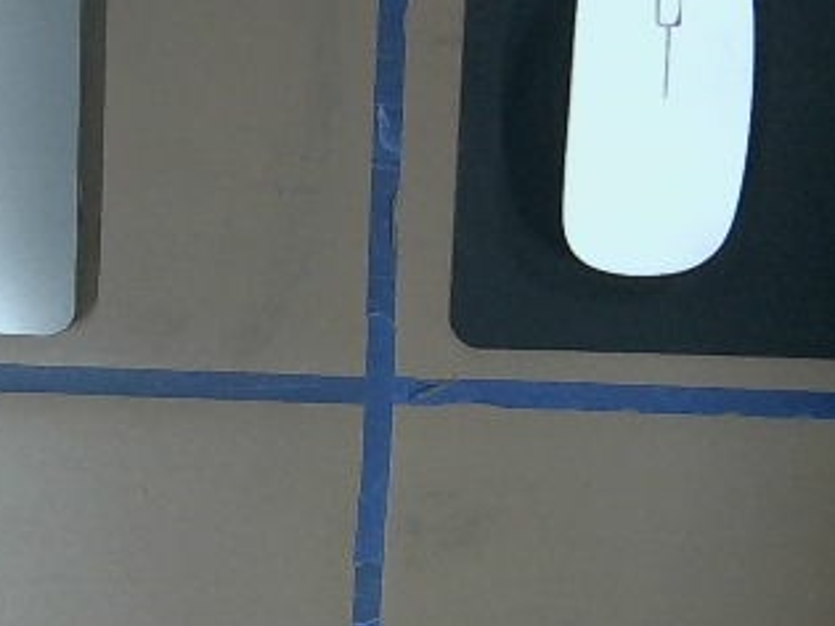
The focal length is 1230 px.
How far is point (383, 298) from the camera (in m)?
0.427
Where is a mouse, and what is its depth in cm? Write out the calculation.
Pixel: (666, 38)
Edge pixels: (570, 96), (750, 106)
Span in the image = sqrt((750 - 570)^2 + (106 - 96)^2) = 180 px
Actual span: about 5.8 cm
Distance from the camera = focal length * actual span / span in the image = 1230 * 5.8 / 180 = 39.6 cm
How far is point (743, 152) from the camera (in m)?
0.398
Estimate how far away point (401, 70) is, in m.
0.417
